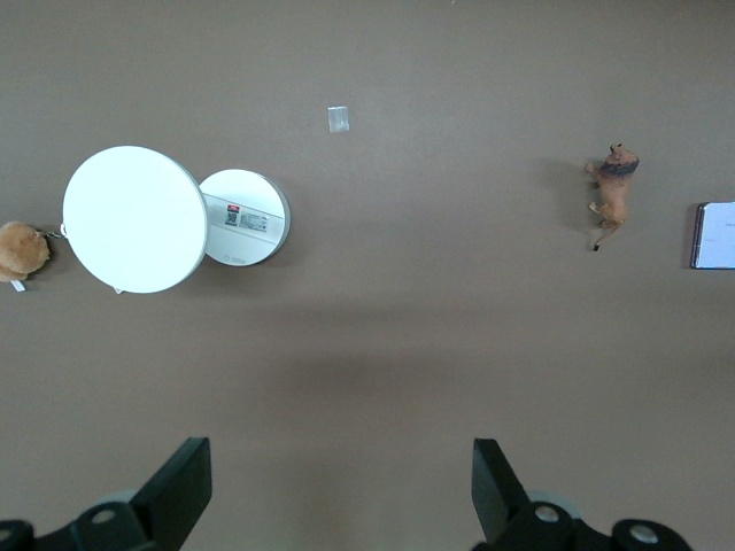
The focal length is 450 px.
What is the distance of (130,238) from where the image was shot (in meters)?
0.355

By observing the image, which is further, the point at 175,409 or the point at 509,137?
the point at 175,409

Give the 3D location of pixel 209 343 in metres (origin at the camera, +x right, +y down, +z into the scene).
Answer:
(-0.218, 0.085, 0.599)

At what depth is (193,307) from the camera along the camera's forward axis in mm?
590

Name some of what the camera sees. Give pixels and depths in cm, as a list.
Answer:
- table (342,488): 63.6 cm

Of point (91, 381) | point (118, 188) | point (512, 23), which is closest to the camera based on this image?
point (118, 188)

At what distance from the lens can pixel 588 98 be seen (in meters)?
0.545

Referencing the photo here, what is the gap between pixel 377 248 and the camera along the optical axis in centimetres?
57.7

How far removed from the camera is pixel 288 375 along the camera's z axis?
1.991 feet

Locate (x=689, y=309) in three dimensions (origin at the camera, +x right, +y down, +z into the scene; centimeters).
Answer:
(42.7, 3.9, 59.1)

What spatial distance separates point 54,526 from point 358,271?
58.6 cm

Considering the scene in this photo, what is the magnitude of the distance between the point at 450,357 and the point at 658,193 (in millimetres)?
340

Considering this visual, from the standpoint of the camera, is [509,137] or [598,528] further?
[598,528]

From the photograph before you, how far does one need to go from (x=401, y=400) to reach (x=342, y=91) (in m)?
0.410

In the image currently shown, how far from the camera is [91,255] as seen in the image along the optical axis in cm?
35.9

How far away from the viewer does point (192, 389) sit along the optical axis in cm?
61.1

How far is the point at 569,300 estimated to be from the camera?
0.588 meters

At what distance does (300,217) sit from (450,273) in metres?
0.208
